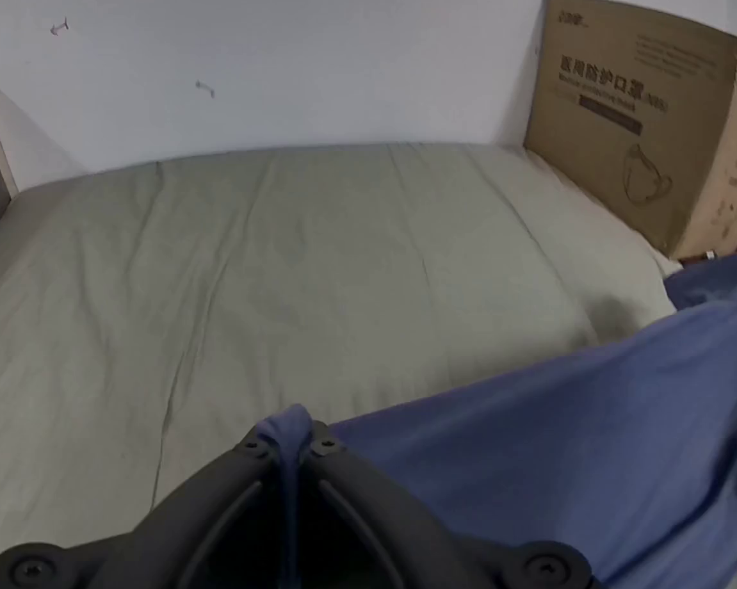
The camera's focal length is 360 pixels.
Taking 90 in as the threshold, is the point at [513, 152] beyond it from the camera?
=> nope
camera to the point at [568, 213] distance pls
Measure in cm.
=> 70.4 cm
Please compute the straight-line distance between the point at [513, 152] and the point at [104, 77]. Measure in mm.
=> 1107 mm
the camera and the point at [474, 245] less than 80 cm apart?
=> yep
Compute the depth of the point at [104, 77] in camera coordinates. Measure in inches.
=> 22.8 in
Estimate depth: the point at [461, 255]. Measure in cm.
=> 53.4 cm
